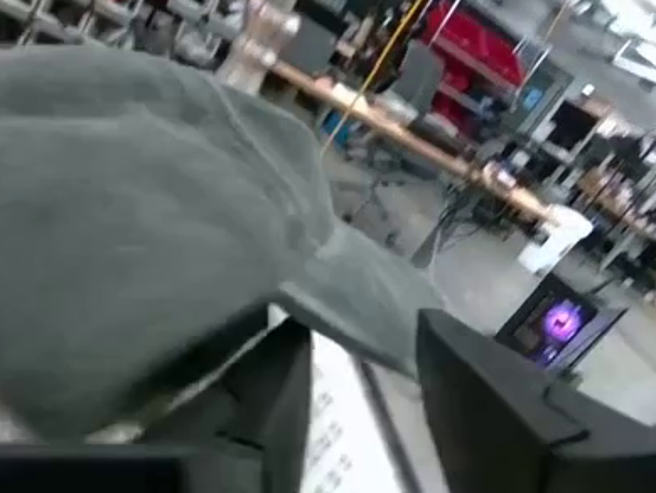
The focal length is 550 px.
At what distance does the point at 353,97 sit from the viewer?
234.5 centimetres

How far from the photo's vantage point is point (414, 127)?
8.663 ft

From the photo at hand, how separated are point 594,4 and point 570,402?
17.549 feet

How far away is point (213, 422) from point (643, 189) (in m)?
5.661

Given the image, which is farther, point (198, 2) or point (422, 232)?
point (422, 232)

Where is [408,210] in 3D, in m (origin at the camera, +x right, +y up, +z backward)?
(0.591, 0.267, -4.034)

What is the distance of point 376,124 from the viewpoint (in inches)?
90.62

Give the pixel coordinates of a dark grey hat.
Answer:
[56, 200]

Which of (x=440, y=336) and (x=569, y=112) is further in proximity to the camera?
(x=569, y=112)

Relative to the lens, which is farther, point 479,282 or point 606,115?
point 606,115

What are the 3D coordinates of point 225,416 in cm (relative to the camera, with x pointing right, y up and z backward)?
(-1.2, -2.0, -6.3)

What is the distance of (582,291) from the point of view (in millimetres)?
2289

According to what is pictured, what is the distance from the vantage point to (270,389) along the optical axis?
0.230 feet

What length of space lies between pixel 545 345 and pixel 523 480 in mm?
2490

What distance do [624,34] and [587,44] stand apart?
0.288 m

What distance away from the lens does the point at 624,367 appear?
383.0 cm

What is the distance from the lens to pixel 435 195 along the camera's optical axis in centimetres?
435.6

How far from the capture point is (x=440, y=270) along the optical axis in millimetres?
3418
